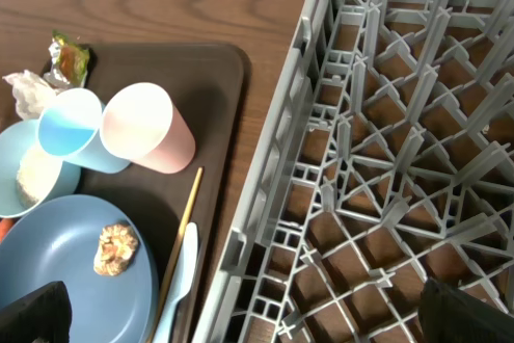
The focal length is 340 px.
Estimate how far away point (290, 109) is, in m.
0.293
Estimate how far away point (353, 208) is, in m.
0.322
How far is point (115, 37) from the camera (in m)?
0.475
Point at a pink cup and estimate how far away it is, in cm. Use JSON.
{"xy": [145, 134], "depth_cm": 36.5}
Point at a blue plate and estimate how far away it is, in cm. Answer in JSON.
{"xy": [47, 249], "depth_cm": 38.2}
